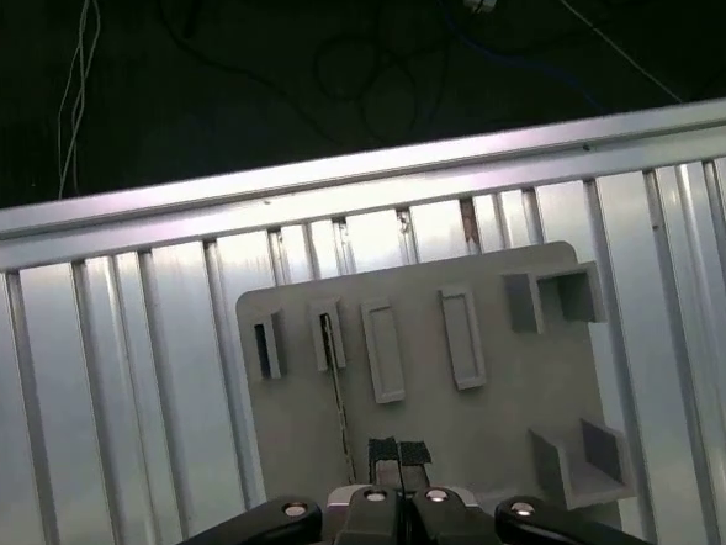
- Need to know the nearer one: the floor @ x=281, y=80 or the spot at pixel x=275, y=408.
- Should be the spot at pixel x=275, y=408.
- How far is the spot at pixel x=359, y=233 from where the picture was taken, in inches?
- The camera is 11.8 in from the spot at pixel x=359, y=233.
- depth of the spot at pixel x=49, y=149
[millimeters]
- 1110 mm.
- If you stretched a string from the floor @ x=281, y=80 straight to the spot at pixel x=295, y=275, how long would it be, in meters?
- I'd say 0.955 m.
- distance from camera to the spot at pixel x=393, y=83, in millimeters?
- Approximately 1140 mm.
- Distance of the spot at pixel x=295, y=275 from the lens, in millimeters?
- Depth: 298 mm.
